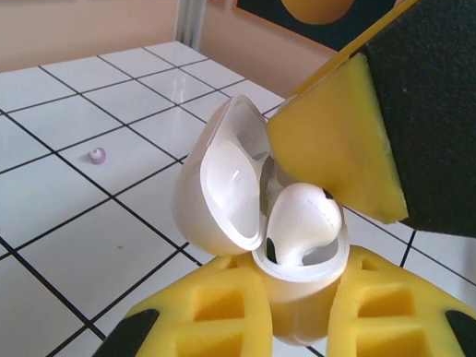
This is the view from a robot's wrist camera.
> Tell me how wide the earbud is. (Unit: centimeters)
1.5
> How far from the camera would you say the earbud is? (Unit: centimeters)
7.5
